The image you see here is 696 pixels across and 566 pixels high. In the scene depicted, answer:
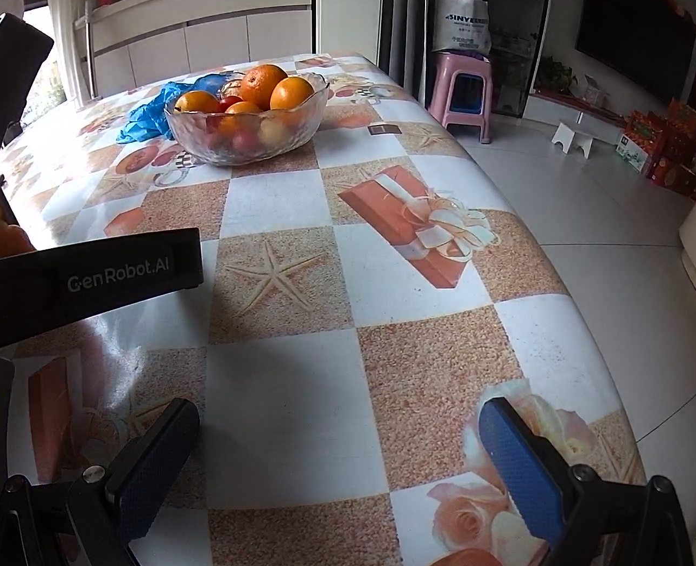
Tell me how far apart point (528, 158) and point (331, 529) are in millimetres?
1950

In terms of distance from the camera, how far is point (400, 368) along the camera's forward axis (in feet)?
0.425

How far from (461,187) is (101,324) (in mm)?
236

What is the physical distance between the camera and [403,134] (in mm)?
272

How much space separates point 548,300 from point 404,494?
0.396 feet

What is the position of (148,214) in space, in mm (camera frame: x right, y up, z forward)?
(-135, 49, 195)

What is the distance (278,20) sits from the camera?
114.7cm

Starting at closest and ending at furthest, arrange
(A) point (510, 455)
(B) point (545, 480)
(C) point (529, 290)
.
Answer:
(B) point (545, 480) → (A) point (510, 455) → (C) point (529, 290)

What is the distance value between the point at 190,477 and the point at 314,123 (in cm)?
23.6

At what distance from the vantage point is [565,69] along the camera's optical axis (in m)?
1.672

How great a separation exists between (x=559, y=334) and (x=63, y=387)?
0.796 feet

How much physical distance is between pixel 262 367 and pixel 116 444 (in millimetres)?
72

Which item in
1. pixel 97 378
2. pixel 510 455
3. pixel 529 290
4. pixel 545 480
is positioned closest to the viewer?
pixel 545 480

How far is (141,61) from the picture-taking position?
3.625ft

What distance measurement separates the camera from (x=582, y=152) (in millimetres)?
1850

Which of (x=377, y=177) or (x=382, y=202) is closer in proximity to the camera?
(x=382, y=202)

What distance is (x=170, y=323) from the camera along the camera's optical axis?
14.0cm

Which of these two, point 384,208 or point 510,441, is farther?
point 384,208

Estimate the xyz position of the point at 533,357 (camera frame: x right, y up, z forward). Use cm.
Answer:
(8.4, -3.2, 13.1)

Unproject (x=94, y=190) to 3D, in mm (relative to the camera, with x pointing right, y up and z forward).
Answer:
(-218, 84, 221)

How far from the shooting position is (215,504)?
9.0cm

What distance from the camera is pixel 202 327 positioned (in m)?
0.140

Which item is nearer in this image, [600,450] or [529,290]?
[600,450]
